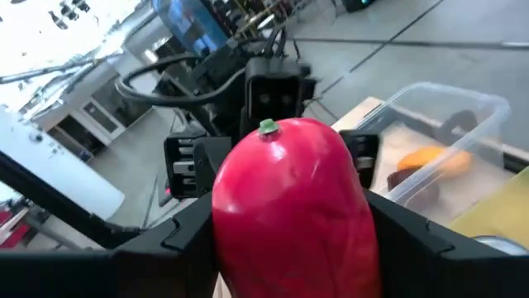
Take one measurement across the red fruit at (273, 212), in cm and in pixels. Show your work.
Physical span ≈ 4.6 cm
Endpoints: (212, 218), (367, 205)
Apparent span = √((367 - 212)² + (218 - 205)²) = 156 px
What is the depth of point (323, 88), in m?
3.07
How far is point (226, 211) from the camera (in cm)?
7.6
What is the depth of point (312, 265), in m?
0.07
